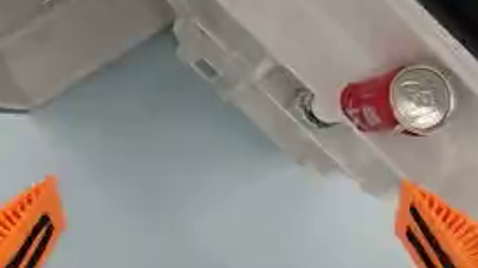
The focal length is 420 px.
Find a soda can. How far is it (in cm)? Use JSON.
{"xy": [410, 98], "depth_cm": 31.6}
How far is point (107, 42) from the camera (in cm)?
96.2
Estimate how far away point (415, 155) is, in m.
0.383
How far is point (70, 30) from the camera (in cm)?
92.1
